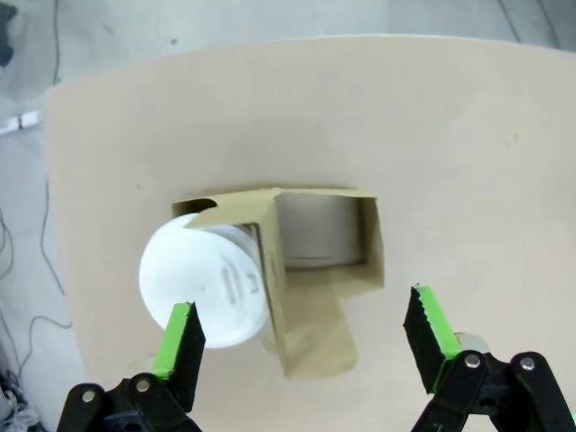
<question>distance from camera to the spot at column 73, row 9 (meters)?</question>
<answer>1.22 m</answer>
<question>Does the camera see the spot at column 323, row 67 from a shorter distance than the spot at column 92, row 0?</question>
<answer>yes</answer>
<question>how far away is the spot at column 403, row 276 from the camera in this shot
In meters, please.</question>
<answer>0.40 m</answer>
